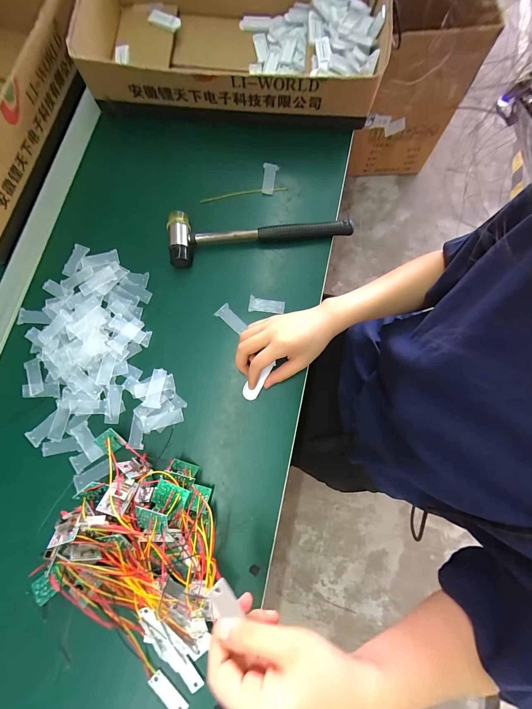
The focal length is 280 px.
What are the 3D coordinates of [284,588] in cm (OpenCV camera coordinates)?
(6.4, 80.0, 96.8)

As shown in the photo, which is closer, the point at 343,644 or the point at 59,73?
the point at 59,73

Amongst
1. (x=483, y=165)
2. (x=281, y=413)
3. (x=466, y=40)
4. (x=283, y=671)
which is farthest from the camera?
(x=483, y=165)

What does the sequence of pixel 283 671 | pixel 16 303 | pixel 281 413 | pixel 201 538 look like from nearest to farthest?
pixel 283 671, pixel 201 538, pixel 281 413, pixel 16 303

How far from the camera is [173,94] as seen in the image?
1.314 ft

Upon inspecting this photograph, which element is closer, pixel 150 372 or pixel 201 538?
pixel 201 538

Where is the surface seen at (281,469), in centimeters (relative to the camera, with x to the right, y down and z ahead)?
(1.9, 13.7, 33.9)

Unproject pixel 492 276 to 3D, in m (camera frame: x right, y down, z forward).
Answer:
(0.196, -0.067, 0.245)

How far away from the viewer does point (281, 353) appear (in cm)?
32.3

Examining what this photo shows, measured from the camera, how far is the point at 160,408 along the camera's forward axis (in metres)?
0.351

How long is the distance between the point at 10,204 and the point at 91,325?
0.710 feet

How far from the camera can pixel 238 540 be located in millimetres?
332

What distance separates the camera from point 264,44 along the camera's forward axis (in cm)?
46.9

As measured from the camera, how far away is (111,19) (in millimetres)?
491

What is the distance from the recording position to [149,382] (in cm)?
35.7

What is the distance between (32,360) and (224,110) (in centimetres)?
44.1

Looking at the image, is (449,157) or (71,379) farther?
(449,157)

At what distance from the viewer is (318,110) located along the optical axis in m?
0.405

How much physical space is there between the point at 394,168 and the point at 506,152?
18.54 inches

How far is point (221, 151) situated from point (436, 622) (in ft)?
2.149

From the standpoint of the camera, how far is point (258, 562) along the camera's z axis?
1.058 feet

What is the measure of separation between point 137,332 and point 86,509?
0.203 meters

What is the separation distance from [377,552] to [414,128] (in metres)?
1.577
